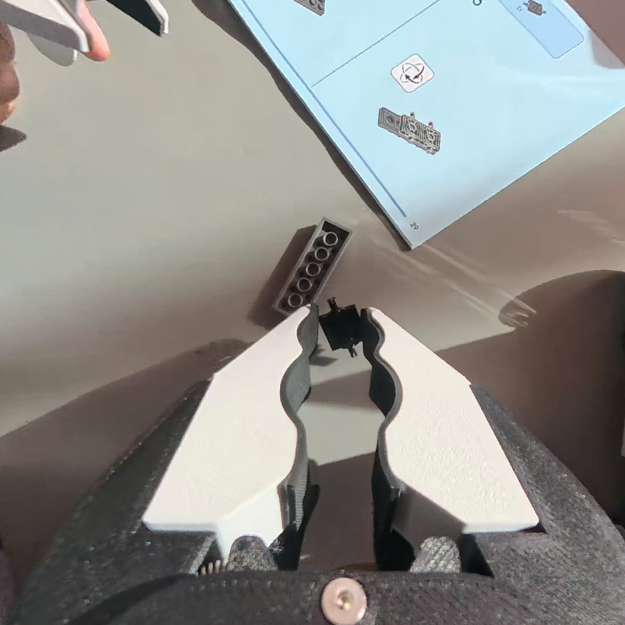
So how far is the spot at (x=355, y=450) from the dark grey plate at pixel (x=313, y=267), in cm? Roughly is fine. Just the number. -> 8
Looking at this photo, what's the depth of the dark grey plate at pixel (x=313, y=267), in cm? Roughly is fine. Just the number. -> 17
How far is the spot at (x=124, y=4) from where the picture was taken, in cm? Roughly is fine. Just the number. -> 14
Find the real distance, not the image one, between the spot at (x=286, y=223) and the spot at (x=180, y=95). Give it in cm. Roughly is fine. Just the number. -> 9
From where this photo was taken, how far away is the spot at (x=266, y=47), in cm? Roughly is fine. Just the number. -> 20
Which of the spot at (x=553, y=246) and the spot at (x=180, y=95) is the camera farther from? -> spot at (x=180, y=95)
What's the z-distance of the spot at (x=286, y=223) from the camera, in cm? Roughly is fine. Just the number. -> 18
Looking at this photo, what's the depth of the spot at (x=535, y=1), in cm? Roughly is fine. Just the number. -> 18
